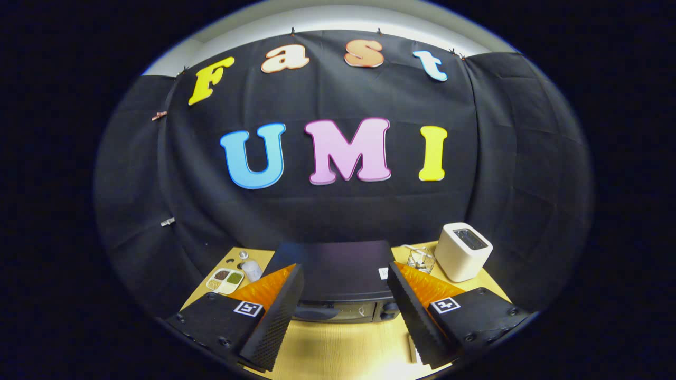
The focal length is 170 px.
| which farther the spot at <213, 242> or the spot at <337, 284> | the spot at <213, 242> |
| camera range to the spot at <351, 122> | 684 millimeters |
| the spot at <231, 197> depth value | 739 millimeters |
| depth to the spot at <249, 136> | 666 millimeters |
| measured depth of the spot at <455, 157> | 763 millimeters |
| the spot at <257, 83> distance to camera | 576 millimeters |
